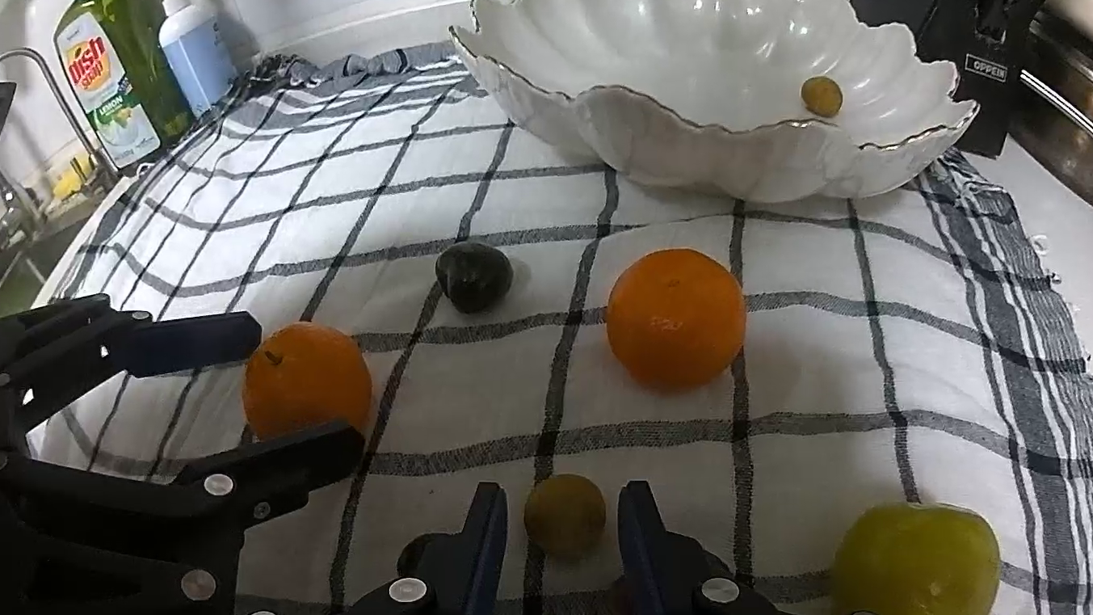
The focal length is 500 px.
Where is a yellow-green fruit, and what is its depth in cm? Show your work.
Location: (565, 507)
Opposite edges: (565, 473), (565, 557)
Apparent size = 557 - 473 = 84 px
True size: about 2.3 cm
Distance = focal length * true size / apparent size = 500 * 2.3 / 84 = 13.7 cm
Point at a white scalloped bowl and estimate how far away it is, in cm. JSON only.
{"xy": [669, 73], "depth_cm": 28.9}
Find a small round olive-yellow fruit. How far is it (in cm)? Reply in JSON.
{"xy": [821, 94], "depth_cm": 23.7}
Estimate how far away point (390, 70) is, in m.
0.348
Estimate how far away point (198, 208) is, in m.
0.274
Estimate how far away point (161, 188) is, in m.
0.306
